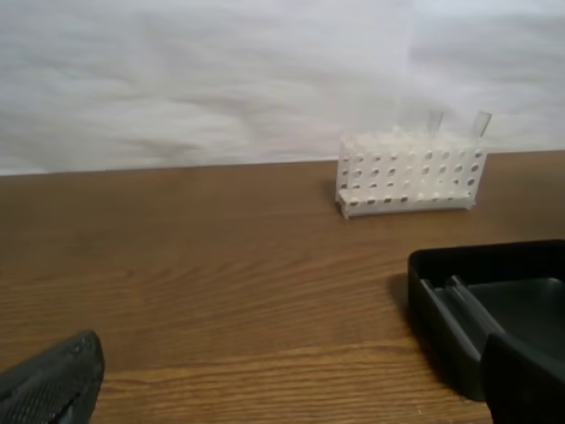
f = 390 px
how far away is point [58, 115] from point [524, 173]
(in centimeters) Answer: ~70.8 cm
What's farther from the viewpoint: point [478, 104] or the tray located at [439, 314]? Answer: point [478, 104]
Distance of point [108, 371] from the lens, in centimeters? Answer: ~29.0 cm
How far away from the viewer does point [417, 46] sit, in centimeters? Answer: ~57.4 cm
